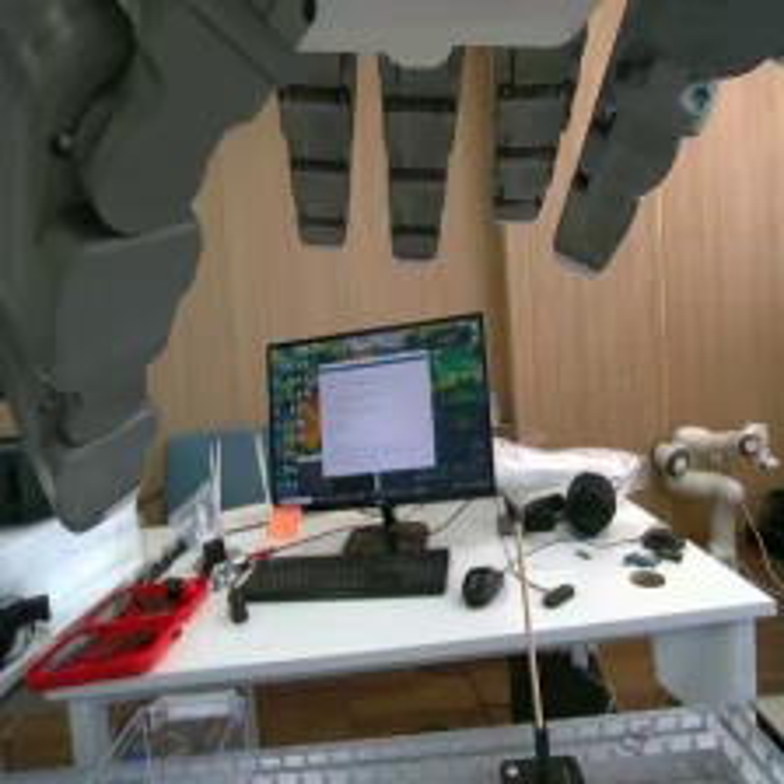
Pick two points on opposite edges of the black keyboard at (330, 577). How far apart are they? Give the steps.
Actual size ≈ 41.9 cm
Edge pixels: (246, 582), (445, 572)
Size in the image = sqrt((445 - 246)^2 + (582 - 572)^2) = 199 px
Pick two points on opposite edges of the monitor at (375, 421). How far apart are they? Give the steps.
Actual size ≈ 51.9 cm
Edge pixels: (272, 428), (488, 414)
Size in the image = sqrt((488 - 272)^2 + (428 - 414)^2) = 216 px
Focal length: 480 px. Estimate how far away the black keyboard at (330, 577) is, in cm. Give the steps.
Distance = focal length * actual size / size in the image = 480 * 41.9 / 199 = 101.1 cm
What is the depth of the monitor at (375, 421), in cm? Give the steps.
Distance = focal length * actual size / size in the image = 480 * 51.9 / 216 = 115.3 cm
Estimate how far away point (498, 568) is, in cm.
95.8
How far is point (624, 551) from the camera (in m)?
0.955
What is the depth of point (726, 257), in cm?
257.1
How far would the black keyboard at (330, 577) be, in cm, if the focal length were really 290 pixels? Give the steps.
Distance = focal length * actual size / size in the image = 290 * 41.9 / 199 = 61.1 cm
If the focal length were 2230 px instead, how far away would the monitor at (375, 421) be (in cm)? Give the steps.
Distance = focal length * actual size / size in the image = 2230 * 51.9 / 216 = 535.8 cm
